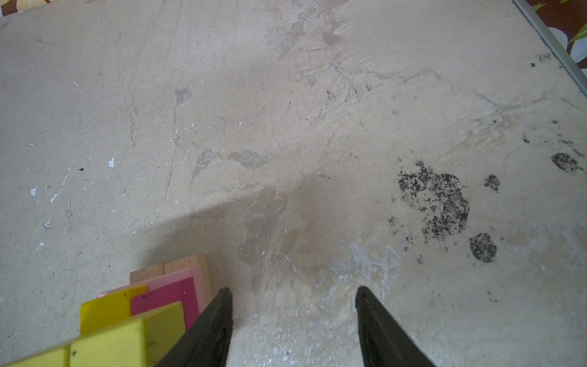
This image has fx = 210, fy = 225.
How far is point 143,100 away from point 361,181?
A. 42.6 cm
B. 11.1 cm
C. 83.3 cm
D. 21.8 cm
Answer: D
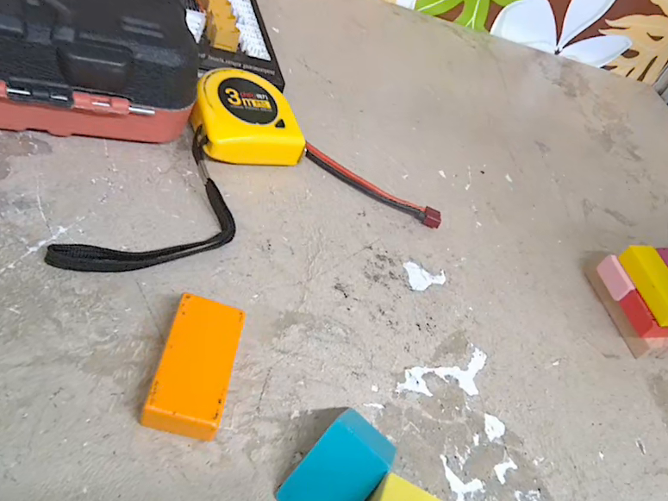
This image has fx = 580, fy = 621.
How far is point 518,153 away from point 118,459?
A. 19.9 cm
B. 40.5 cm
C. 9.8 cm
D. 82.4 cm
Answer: B
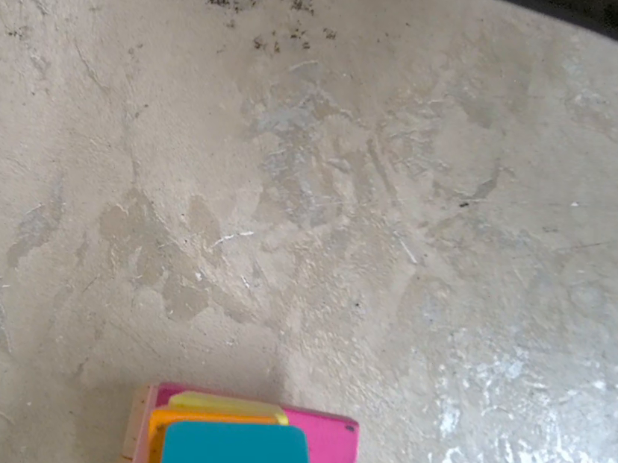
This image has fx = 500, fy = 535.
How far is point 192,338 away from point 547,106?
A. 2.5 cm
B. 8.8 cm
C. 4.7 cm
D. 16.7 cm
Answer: D
